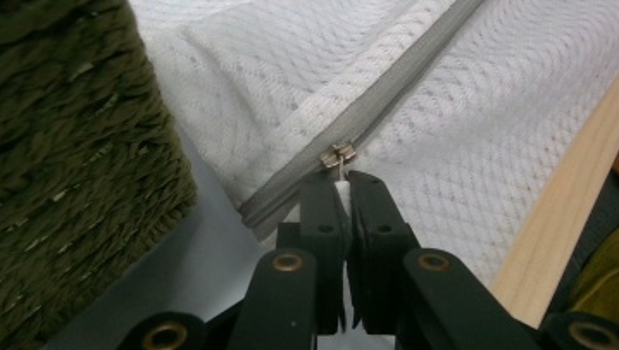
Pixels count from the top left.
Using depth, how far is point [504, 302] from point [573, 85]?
11.7 cm
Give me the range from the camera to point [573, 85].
19.3 cm
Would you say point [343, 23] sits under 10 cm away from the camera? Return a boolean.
false
